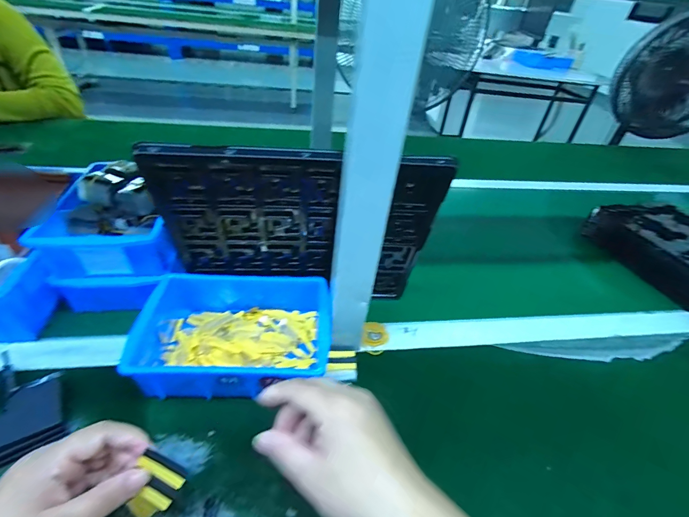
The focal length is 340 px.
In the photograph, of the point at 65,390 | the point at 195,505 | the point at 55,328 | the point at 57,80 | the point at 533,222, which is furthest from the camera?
the point at 57,80

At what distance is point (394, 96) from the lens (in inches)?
9.50

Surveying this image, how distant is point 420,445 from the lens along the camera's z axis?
34.2 centimetres

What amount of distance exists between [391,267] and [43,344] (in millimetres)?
428

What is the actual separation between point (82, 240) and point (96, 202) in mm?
122

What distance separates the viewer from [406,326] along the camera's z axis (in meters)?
0.474

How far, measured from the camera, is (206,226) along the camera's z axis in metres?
0.374

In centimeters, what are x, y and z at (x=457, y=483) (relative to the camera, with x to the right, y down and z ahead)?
(10.8, 21.4, 32.4)

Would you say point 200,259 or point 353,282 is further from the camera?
point 200,259

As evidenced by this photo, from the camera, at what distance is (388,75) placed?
0.233m

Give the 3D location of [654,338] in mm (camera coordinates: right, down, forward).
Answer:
(451, 117, 498)

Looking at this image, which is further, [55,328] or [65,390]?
[55,328]

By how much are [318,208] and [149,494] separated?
27.6cm

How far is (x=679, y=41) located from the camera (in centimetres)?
102.3

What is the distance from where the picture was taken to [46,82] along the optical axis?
0.933 metres

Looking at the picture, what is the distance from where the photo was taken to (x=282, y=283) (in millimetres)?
449

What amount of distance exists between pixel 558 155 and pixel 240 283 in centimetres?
122.9

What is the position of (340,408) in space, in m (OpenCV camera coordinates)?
(-0.003, 0.096, 0.218)

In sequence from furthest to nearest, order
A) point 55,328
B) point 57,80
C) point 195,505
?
point 57,80, point 55,328, point 195,505

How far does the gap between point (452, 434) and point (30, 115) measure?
4.099ft

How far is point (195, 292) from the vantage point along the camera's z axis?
0.437 m

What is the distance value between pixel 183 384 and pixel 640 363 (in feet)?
1.871

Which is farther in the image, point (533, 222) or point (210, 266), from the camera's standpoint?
point (533, 222)
